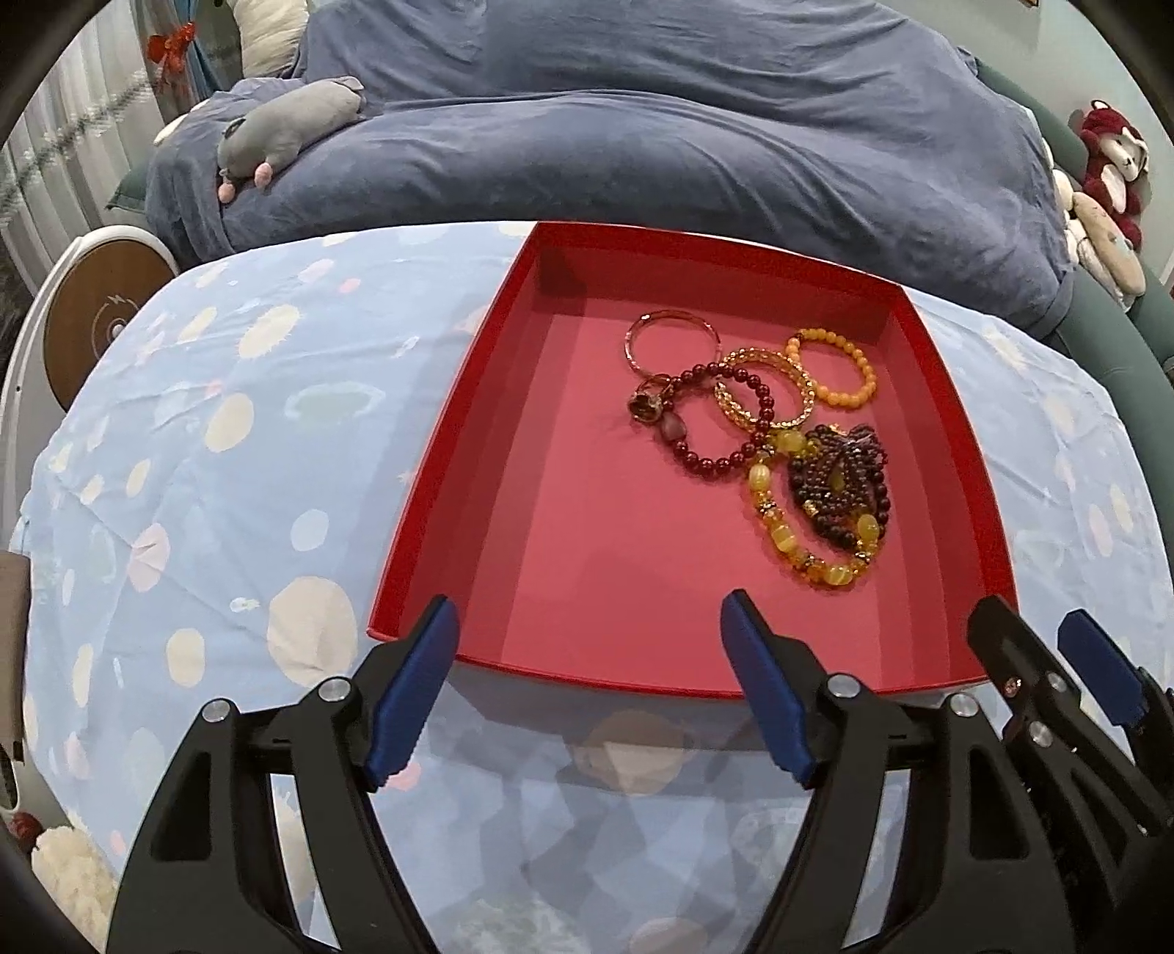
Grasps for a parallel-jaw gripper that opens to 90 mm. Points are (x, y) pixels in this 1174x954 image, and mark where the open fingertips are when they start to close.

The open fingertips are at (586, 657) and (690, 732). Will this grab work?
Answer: No

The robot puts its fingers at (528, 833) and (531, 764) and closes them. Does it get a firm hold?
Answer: No

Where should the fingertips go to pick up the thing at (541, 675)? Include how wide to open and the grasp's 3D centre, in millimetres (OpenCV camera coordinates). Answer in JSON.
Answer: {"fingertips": [[590, 727], [600, 655]], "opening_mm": 25, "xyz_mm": [3, 71, 138]}

